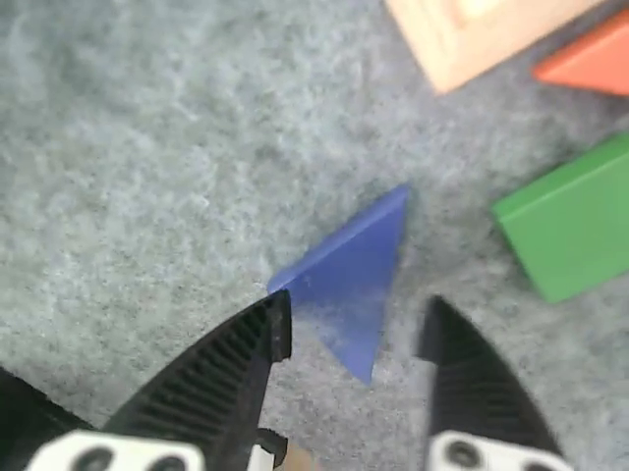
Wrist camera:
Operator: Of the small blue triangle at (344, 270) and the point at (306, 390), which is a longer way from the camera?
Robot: the point at (306, 390)
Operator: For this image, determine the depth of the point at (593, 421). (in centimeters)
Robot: 16.2 centimetres
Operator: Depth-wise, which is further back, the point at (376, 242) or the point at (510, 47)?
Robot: the point at (376, 242)
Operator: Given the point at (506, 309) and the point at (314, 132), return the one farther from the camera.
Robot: the point at (506, 309)
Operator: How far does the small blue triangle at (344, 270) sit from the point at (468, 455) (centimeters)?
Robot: 6.3 centimetres
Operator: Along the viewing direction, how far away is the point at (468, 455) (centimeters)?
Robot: 7.3 centimetres
